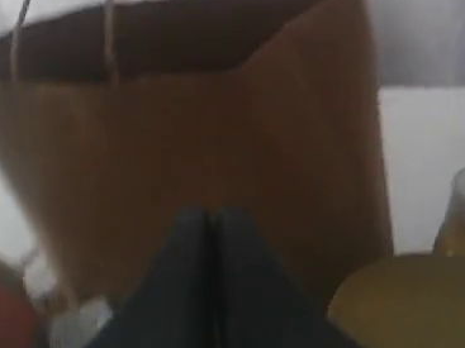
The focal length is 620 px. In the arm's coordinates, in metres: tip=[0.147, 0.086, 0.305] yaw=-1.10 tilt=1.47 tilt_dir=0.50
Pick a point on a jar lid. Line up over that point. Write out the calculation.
Jar lid: pixel (447, 330)
Where the gripper would land: below the image
Gap right in the image ≈ 0.079 m
Gap up in the image ≈ 0.103 m
Image right, in the arm's axes = (cos(yaw), sin(yaw)) = (cos(-1.10), sin(-1.10)) = (0.454, -0.891)
Image up, in the arm's axes = (-sin(yaw), cos(yaw)) = (0.891, 0.454)
Move = gap right × image right + gap up × image up = 0.079 × (0.454, -0.891) + 0.103 × (0.891, 0.454) = (0.128, -0.024) m
Target = tip + move = (0.147, 0.086) + (0.128, -0.024) = (0.275, 0.062) m
Length of the move = √(0.128² + (-0.024)²) = 0.130 m
Lined up before moving (within 0.02 m)? 0.130 ≥ 0.02, so no
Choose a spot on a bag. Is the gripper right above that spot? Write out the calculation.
Bag: pixel (188, 142)
Where the gripper would land: below the image
Gap right in the image ≈ -0.025 m
Gap up in the image ≈ 0.204 m
Image right, in the arm's axes = (cos(yaw), sin(yaw)) = (cos(-1.10), sin(-1.10)) = (0.454, -0.891)
Image up, in the arm's axes = (-sin(yaw), cos(yaw)) = (0.891, 0.454)
Move = gap right × image right + gap up × image up = -0.025 × (0.454, -0.891) + 0.204 × (0.891, 0.454) = (0.170, 0.115) m
Target = tip + move = (0.147, 0.086) + (0.170, 0.115) = (0.317, 0.201) m
Length of the move = √(0.170² + 0.115²) = 0.205 m
Lined up (within 0.02 m)? 0.205 ≥ 0.02, so no
